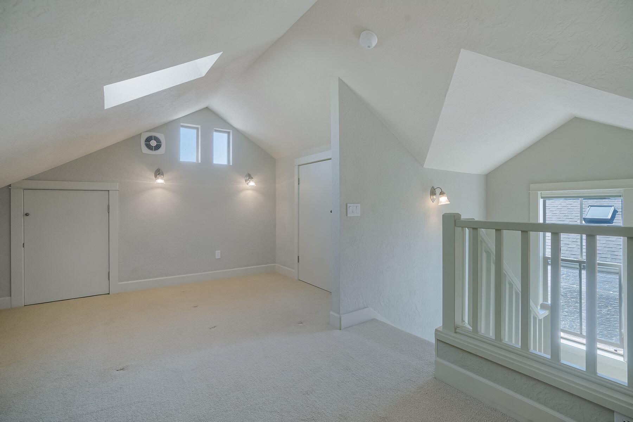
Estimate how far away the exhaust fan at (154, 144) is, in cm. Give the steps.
Edge pixels: (140, 143), (165, 143)
Physical size ~ 31.9 cm
Size in the image = 165 - 140 = 25 px
Focal length ~ 280 px
Depth = focal length * physical size / size in the image = 280 * 31.9 / 25 = 357.3 cm
